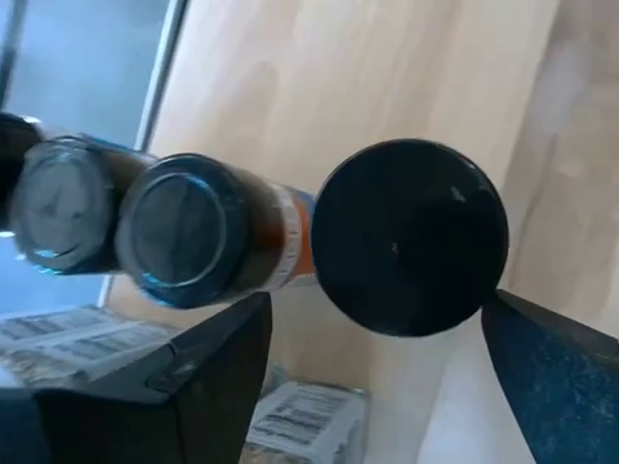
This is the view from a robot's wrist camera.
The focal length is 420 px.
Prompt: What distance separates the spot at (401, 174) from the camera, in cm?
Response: It's about 9.1 cm away.

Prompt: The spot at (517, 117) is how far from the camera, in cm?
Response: Maybe 18.3 cm.

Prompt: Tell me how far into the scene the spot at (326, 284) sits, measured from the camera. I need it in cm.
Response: The depth is 9.7 cm.

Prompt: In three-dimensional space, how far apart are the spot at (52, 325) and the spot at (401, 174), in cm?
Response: I get 19.8 cm.

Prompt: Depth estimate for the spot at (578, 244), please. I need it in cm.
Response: The spot at (578, 244) sits about 21.0 cm away.

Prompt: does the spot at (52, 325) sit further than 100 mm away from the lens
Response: yep

